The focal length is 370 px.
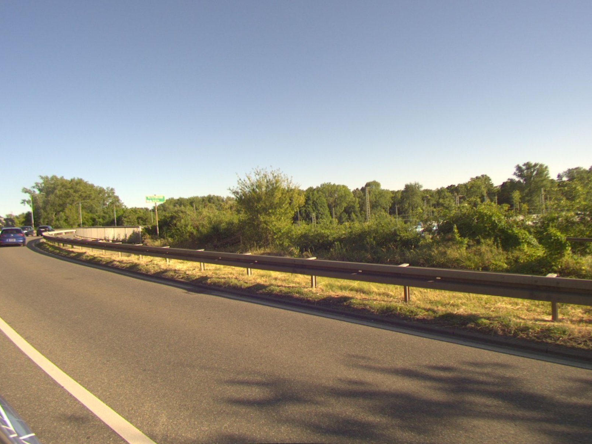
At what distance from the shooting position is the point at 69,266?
1375 centimetres

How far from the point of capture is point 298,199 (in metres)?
14.0

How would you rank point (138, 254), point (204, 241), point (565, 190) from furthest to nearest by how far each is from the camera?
1. point (204, 241)
2. point (138, 254)
3. point (565, 190)

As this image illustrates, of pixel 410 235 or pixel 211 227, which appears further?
pixel 211 227

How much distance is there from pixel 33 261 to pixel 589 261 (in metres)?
19.7

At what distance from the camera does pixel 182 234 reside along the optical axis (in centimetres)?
1694

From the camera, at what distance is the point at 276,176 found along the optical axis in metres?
13.1

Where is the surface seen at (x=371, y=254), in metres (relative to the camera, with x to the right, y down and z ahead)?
(2.14, 0.89, 10.56)

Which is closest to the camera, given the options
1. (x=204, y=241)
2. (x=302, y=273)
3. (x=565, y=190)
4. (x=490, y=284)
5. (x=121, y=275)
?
(x=490, y=284)

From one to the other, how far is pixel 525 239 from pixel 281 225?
24.4ft

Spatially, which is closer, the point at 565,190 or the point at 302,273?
the point at 302,273

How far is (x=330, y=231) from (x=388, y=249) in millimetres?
2423

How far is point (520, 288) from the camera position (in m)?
4.75

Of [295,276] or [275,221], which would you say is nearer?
[295,276]

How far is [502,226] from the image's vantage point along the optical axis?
9356mm

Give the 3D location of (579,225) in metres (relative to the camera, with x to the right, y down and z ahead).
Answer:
(7.17, 0.09, 9.49)

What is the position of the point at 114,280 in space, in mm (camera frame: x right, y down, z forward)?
(-5057, 1572, 10167)

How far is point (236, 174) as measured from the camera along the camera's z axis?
1407cm

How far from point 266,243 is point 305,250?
1944mm

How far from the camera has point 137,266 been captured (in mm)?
11645

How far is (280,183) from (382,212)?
3878 millimetres

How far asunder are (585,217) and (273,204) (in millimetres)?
9170

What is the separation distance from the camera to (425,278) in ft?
18.2
